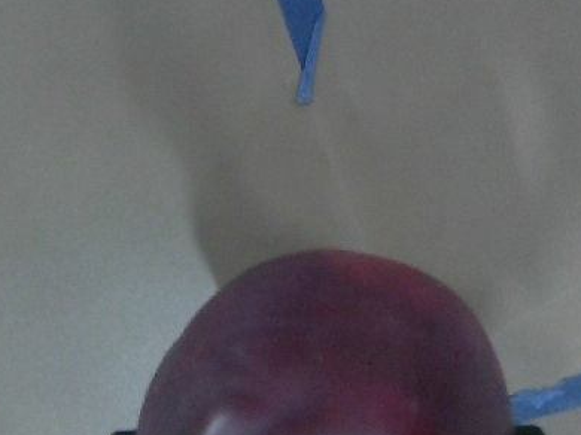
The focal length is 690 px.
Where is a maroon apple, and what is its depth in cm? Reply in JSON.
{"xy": [325, 420], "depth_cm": 11.5}
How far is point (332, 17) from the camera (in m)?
0.162
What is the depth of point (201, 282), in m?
0.185
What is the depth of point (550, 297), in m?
0.179
